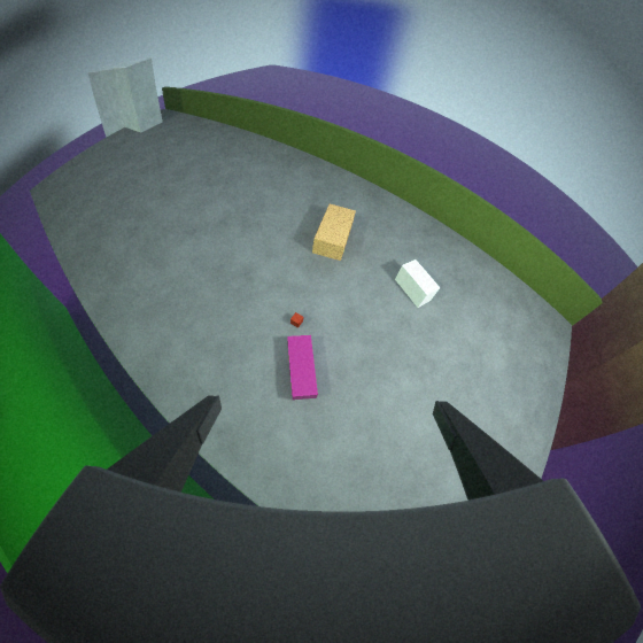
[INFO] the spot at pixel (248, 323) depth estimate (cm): 49.8
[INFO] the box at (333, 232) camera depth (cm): 56.9
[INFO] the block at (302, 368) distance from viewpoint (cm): 44.4
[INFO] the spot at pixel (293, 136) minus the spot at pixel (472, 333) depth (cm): 25.8
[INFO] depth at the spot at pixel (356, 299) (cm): 54.8
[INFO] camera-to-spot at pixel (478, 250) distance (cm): 67.3
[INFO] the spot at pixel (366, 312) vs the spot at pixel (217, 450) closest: spot at pixel (217, 450)
